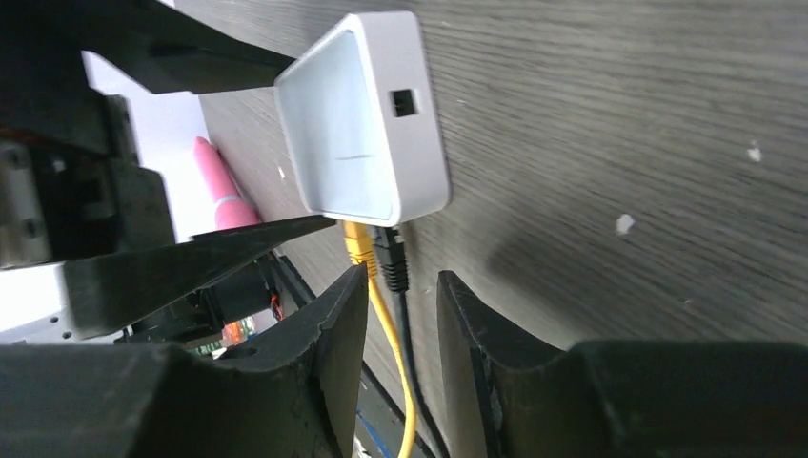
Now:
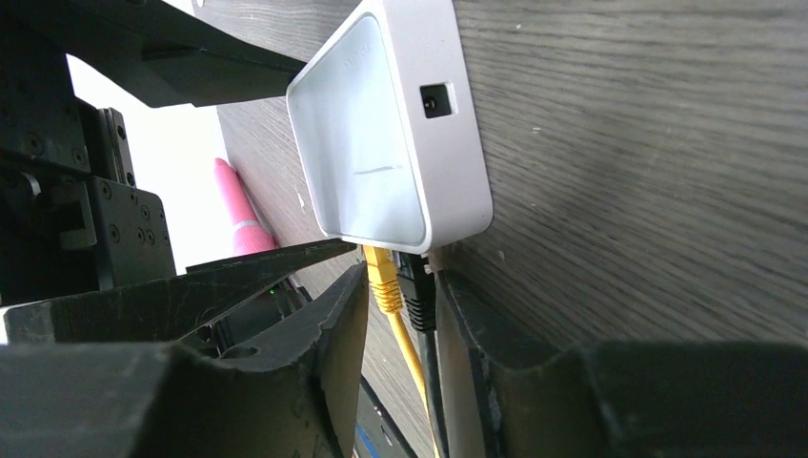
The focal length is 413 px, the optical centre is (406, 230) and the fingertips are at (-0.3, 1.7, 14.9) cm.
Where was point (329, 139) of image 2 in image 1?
[312, 128]
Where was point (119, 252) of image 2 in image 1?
[132, 222]
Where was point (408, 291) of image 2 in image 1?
[383, 258]
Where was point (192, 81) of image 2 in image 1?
[193, 74]
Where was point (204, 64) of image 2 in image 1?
[204, 61]
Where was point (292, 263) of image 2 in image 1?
[280, 235]
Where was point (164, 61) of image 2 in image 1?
[169, 58]
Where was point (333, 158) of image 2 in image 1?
[315, 145]
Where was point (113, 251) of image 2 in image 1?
[127, 221]
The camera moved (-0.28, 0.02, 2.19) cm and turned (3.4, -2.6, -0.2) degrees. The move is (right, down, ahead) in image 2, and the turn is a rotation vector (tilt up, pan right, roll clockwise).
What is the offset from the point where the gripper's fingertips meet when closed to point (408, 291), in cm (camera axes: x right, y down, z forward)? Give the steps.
Same point in image 1: (383, 258)
Lens distortion: small
With the camera's turn undone = (383, 258) rotated by (-3.4, 2.6, 0.2) degrees = (402, 283)
Disparity in y = 283 - 291 = -8 px, too small to triangulate
Estimated depth ≈ 14.9 cm
Right of the camera = (x - centre x) × depth / focal length = (408 - 406) × 14.9 / 413 = 0.1 cm
Down from the camera = (y - centre y) × depth / focal length = (291 - 230) × 14.9 / 413 = 2.2 cm
Offset = (right, down, depth) - fingertips = (0.1, 2.2, 14.9) - (-0.3, 1.7, 14.9) = (0.4, 0.5, 0.0) cm
Between the fingers? yes
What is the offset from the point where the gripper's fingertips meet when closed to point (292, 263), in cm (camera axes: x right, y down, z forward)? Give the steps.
Same point in image 1: (280, 235)
Lens distortion: small
With the camera's turn undone = (280, 235) rotated by (-3.4, 2.6, 0.2) degrees = (300, 259)
Disparity in x = 300 - 292 = 8 px, too small to triangulate
Estimated depth ≈ 15.8 cm
Right of the camera = (x - centre x) × depth / focal length = (292 - 406) × 15.8 / 413 = -4.4 cm
Down from the camera = (y - centre y) × depth / focal length = (263 - 230) × 15.8 / 413 = 1.3 cm
Offset = (right, down, depth) - fingertips = (-4.4, 1.3, 15.8) - (-0.3, 1.7, 14.9) = (-4.1, -0.4, 0.9) cm
Between the fingers? maybe
